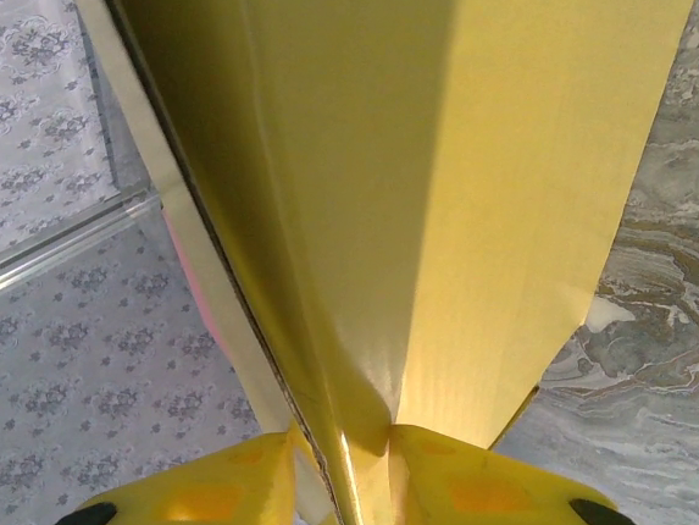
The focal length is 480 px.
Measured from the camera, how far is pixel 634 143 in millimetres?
150

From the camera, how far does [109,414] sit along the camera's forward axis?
0.620 metres

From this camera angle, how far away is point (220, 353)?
69.6 cm

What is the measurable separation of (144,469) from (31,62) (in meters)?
0.488

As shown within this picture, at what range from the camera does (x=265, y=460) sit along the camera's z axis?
75mm

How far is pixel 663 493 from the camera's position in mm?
220

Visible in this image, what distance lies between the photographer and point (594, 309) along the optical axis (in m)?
0.193

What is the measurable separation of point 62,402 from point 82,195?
0.280 m

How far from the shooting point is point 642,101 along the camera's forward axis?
140 millimetres

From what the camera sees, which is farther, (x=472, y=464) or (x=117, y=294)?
(x=117, y=294)

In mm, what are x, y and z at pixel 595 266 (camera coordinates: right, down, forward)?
(95, 2, 185)

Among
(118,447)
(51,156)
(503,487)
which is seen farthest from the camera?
(118,447)

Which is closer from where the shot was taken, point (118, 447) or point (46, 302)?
point (118, 447)

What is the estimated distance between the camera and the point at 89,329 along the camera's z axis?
0.655 meters

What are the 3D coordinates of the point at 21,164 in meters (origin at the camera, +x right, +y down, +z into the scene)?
(-0.375, -0.112, 0.532)

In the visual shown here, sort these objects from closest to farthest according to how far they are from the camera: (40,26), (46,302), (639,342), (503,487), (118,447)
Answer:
(503,487)
(639,342)
(40,26)
(118,447)
(46,302)

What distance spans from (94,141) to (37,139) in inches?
2.89

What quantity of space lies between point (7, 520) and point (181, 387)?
0.241 metres

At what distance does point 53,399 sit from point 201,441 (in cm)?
20.0

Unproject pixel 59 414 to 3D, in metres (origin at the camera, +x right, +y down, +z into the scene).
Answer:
(-0.378, 0.198, 0.602)

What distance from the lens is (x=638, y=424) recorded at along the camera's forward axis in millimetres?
208

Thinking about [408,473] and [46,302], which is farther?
[46,302]

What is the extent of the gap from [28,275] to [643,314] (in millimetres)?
737
